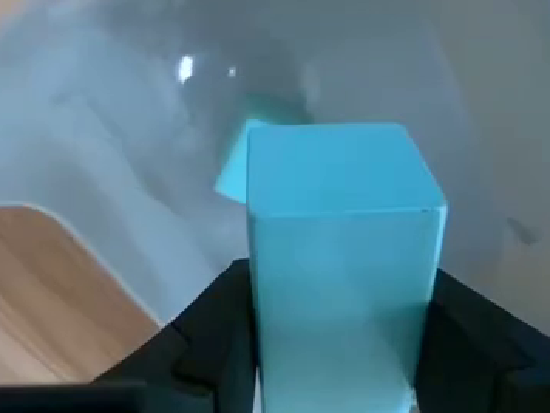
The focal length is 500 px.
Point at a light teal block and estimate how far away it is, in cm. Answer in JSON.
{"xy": [348, 209], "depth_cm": 7.5}
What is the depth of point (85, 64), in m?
0.182
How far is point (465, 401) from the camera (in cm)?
7.0
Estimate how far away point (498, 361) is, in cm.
6.3
